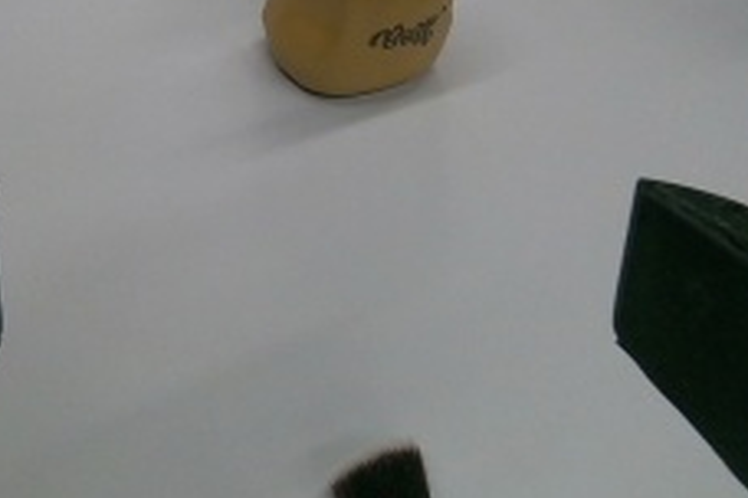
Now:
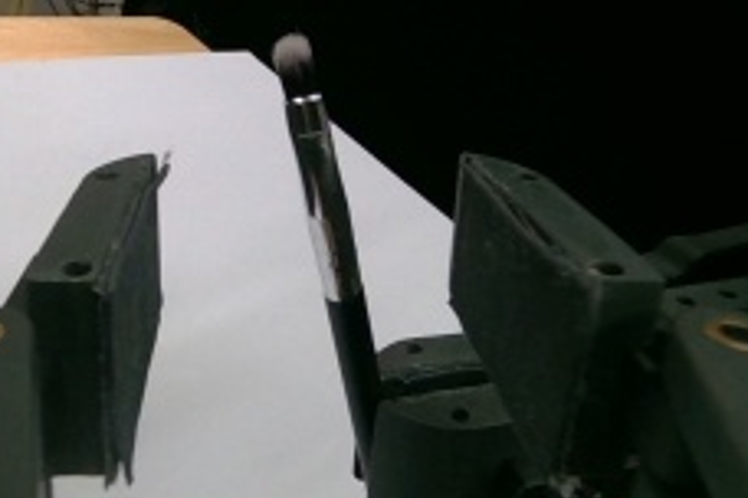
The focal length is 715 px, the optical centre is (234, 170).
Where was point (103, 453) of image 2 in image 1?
on the gripper
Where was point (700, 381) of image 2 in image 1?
on the gripper
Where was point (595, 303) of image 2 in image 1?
on the gripper
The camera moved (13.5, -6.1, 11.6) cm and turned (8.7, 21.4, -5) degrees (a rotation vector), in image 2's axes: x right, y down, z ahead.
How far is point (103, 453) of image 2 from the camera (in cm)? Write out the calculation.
In image 1: it moves with the camera, so can't triangulate
Estimated depth ≈ 7.6 cm
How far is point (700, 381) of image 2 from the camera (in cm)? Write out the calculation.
In image 1: it moves with the camera, so can't triangulate
Estimated depth ≈ 6.0 cm
